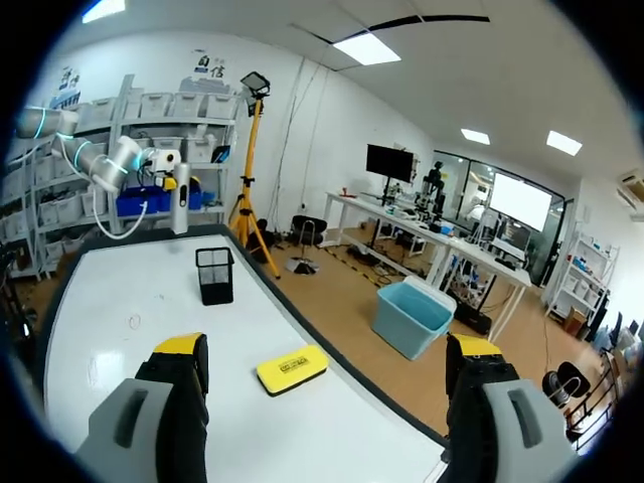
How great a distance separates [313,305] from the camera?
1702 millimetres

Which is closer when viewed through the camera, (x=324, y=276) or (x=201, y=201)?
(x=201, y=201)

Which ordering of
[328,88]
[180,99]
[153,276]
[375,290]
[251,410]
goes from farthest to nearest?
[328,88] → [375,290] → [180,99] → [153,276] → [251,410]

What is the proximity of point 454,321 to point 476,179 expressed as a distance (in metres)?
4.473

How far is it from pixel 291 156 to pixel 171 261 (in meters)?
2.524

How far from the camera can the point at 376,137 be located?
11.558 feet

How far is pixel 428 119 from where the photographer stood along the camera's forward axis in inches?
140.73

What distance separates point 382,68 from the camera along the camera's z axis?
2.143 metres

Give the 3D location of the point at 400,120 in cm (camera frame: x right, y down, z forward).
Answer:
(157.8, -269.8, 377.1)

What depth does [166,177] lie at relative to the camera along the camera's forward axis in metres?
0.397

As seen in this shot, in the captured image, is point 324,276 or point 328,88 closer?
point 324,276

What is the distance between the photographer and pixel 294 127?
251.1cm

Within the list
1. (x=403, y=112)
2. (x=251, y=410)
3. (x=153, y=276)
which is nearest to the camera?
(x=251, y=410)

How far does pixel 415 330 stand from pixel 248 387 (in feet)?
3.987

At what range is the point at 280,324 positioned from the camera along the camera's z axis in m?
0.389

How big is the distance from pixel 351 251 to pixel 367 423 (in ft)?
9.019

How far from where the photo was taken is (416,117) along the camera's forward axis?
3.686 m

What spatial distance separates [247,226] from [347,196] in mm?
1294

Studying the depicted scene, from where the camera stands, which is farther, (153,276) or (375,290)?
(375,290)

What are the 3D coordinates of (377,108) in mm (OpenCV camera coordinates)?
(941, -2568, 3266)

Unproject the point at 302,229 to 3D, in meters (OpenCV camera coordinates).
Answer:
(-0.220, -0.145, 1.867)

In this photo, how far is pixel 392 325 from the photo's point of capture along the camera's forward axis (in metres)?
1.351

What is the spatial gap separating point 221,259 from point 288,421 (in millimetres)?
348
